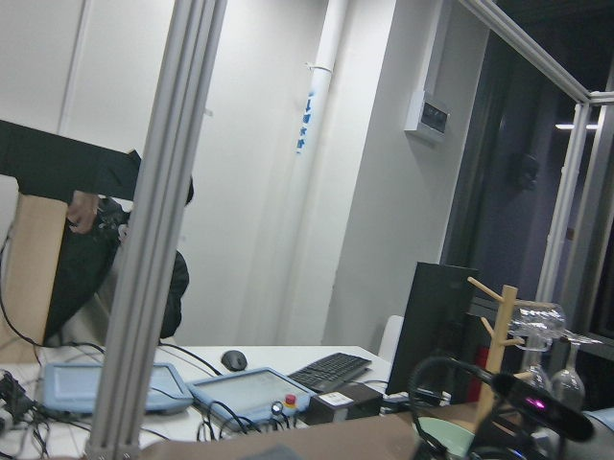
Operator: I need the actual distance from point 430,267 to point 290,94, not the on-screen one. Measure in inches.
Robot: About 70.1 in
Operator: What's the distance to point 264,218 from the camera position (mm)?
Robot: About 2537 mm
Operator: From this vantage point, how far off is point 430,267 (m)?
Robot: About 1.092 m
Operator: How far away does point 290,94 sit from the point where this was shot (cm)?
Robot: About 258.3 cm
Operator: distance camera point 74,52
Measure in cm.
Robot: About 168.4 cm
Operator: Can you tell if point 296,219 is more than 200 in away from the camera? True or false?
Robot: False
